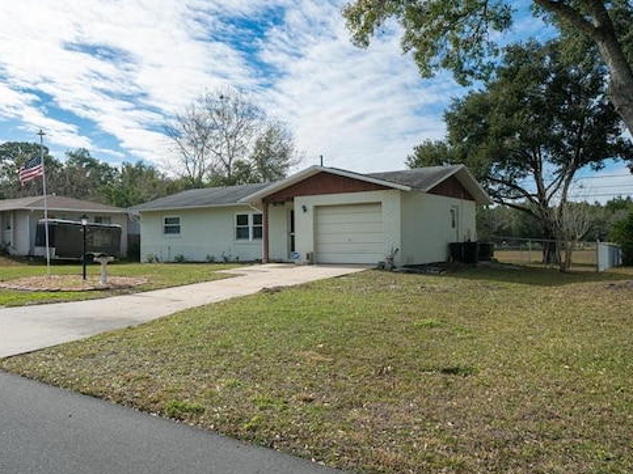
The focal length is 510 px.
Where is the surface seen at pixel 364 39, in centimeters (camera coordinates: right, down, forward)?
(135, -559, 1453)

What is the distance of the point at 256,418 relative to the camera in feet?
12.8

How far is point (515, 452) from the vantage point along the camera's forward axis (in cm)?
340

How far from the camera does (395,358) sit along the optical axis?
18.4ft

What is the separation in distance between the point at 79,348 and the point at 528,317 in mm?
6621

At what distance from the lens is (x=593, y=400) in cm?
432

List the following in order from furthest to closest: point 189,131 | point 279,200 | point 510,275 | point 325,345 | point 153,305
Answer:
point 189,131, point 279,200, point 510,275, point 153,305, point 325,345

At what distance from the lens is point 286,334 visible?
21.9 feet

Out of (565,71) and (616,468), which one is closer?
(616,468)

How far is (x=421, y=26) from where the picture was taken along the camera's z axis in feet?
48.7

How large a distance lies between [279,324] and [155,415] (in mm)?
3348

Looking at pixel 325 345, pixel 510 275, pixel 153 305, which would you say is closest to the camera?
pixel 325 345

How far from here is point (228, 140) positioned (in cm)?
3897

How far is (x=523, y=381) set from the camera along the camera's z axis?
189 inches

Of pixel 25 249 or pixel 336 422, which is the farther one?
pixel 25 249

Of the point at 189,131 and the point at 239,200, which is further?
the point at 189,131

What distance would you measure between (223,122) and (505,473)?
37968 millimetres

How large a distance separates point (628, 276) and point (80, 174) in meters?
48.0

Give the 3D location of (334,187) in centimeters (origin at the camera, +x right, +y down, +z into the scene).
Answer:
(59, -165, 1719)

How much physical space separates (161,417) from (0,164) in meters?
62.3

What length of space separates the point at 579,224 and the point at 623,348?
1527cm

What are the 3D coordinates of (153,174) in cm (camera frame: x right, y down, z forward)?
(-1513, -578, 4619)

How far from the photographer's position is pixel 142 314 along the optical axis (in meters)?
8.54
